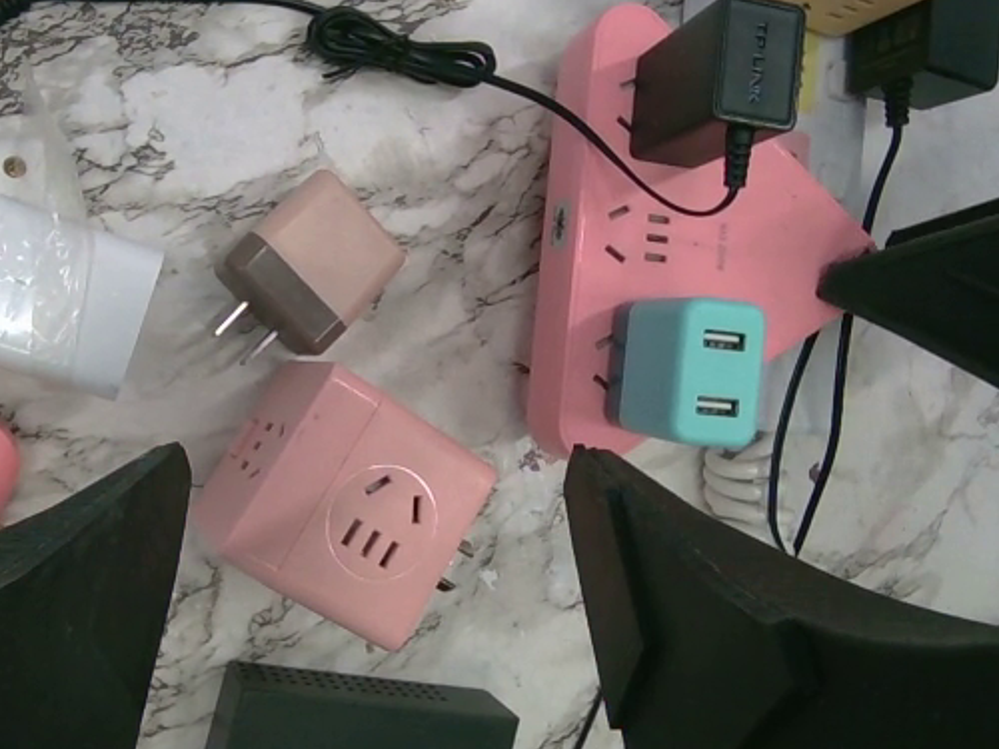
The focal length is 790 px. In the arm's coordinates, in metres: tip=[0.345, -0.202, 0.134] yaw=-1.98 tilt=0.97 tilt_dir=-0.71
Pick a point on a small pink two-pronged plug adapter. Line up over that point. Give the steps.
Small pink two-pronged plug adapter: pixel (316, 262)
Where the gripper would land: (303, 446)
Error right in the picture ≈ 0.012 m
Error up in the picture ≈ 0.053 m
Picture right, in the arm's axes = (cos(yaw), sin(yaw)) = (cos(-1.98), sin(-1.98)) = (-0.398, -0.917)
Picture up, in the arm's axes = (-sin(yaw), cos(yaw)) = (0.917, -0.398)
Move = error right × picture right + error up × picture up = 0.012 × (-0.398, -0.917) + 0.053 × (0.917, -0.398) = (0.044, -0.032) m
Target = tip + move = (0.345, -0.202) + (0.044, -0.032) = (0.389, -0.234) m
Distance to move = √(0.044² + (-0.032)²) = 0.054 m
Lined up before the move (within 0.02 m)? 0.054 ≥ 0.02, so no
